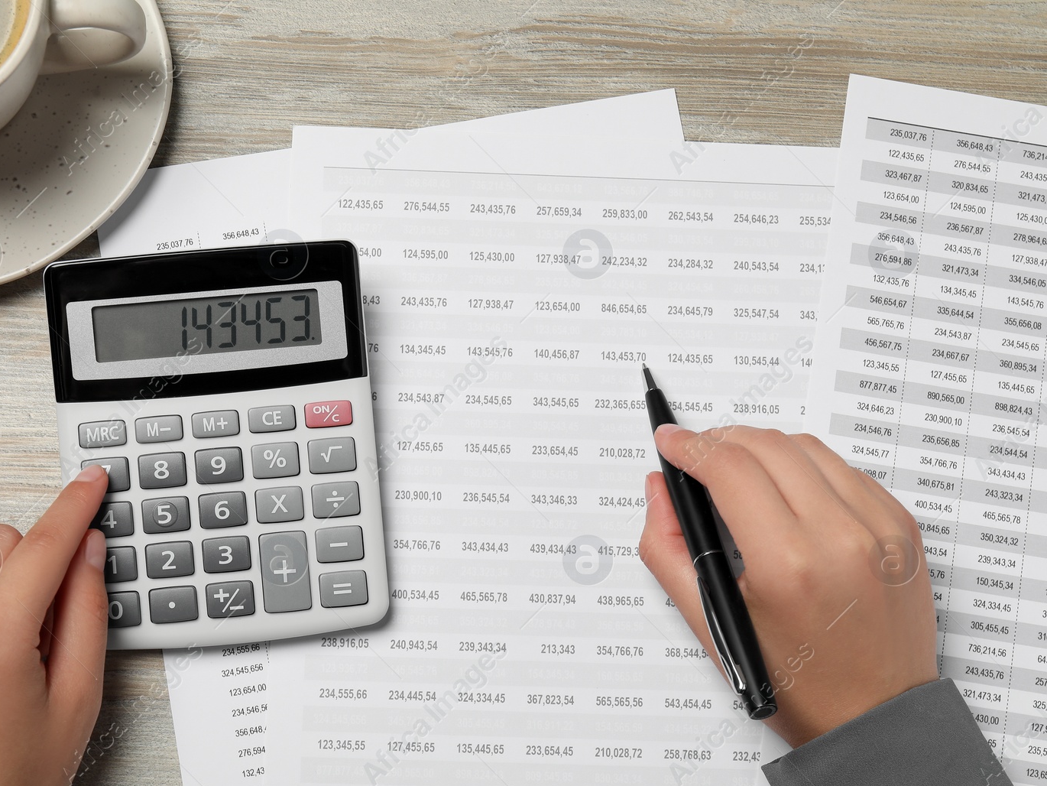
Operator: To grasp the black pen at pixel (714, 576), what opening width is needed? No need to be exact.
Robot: It measures about 12 millimeters.
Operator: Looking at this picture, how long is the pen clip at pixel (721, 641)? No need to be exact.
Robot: 43 millimeters, roughly.
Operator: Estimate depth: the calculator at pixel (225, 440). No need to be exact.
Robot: The depth is 371 millimeters.
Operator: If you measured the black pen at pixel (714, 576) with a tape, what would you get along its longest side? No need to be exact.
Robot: It comes to about 134 millimeters.
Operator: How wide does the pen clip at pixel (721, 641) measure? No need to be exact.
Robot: roughly 4 millimeters
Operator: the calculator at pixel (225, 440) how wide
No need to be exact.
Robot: My estimate is 118 millimeters.
